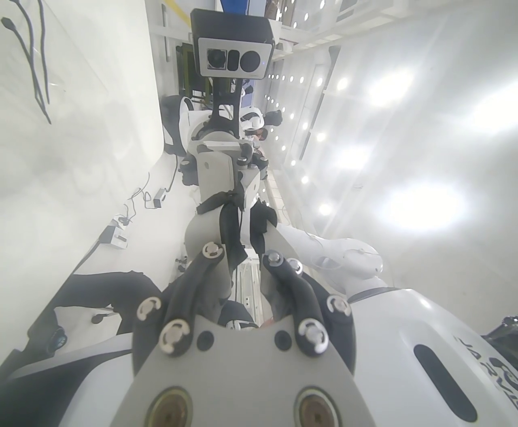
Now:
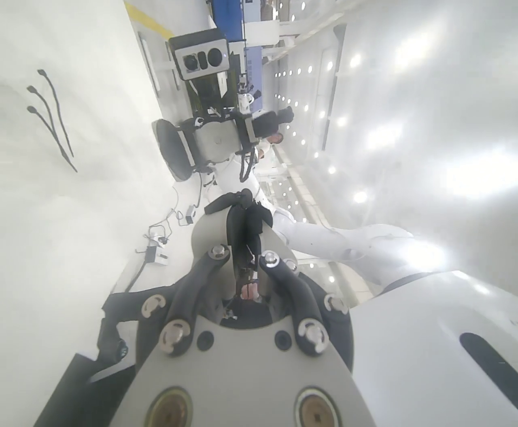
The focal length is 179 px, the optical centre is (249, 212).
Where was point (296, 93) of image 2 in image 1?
[285, 99]
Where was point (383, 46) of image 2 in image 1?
[367, 77]
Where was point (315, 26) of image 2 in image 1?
[314, 39]
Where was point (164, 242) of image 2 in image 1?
[125, 222]
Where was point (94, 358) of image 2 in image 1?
[22, 348]
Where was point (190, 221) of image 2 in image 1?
[158, 205]
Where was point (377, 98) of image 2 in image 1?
[355, 123]
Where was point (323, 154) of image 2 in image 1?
[299, 163]
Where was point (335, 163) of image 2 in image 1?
[308, 174]
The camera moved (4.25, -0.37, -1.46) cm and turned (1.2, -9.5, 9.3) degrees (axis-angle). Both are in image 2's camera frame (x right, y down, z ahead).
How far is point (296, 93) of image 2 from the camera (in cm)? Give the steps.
In image 1: (285, 99)
Lens distortion: small
With the camera's turn undone = (285, 99) rotated by (-1.2, 9.5, -9.3) degrees = (297, 93)
Shift in x = 297 − 296 = 1 px, too small to triangulate
Depth ≈ 611.2 cm
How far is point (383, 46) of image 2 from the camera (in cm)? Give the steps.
In image 1: (367, 77)
Lens distortion: small
With the camera's turn undone = (367, 77) rotated by (-1.2, 9.5, -9.3) degrees = (385, 45)
Shift in x = 385 − 383 = 2 px, too small to triangulate
Depth ≈ 373.9 cm
